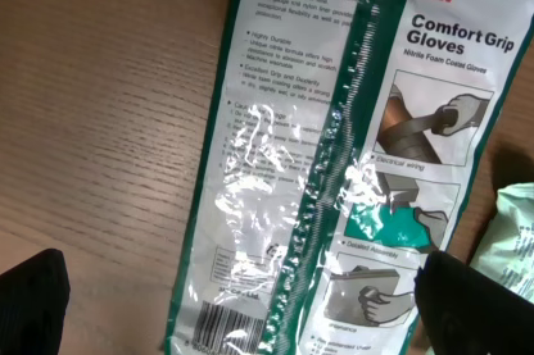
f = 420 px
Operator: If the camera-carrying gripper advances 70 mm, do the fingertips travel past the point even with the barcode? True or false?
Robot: false
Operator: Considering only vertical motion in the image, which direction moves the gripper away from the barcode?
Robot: up
